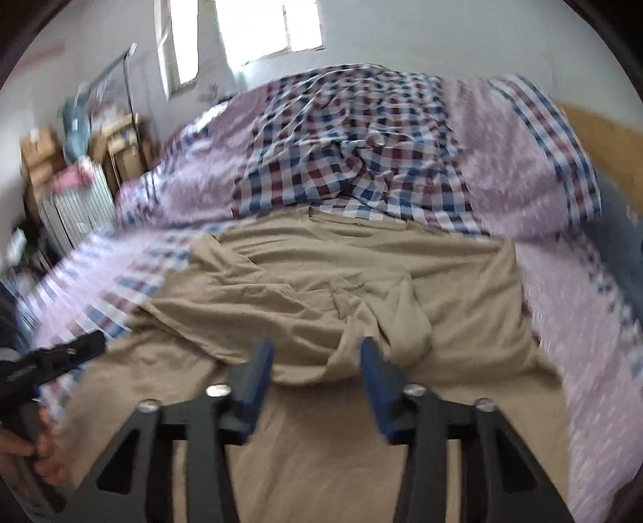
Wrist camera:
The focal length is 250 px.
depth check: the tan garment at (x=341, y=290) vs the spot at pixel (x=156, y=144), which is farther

spot at pixel (x=156, y=144)

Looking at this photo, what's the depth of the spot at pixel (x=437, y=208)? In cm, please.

44.8

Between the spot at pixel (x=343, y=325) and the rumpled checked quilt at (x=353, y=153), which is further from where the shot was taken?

rumpled checked quilt at (x=353, y=153)

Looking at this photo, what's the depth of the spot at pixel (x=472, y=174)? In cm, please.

42.9

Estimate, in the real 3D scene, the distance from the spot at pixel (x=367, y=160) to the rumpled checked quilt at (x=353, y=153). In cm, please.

3.7

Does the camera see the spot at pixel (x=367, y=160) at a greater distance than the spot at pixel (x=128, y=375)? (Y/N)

Y

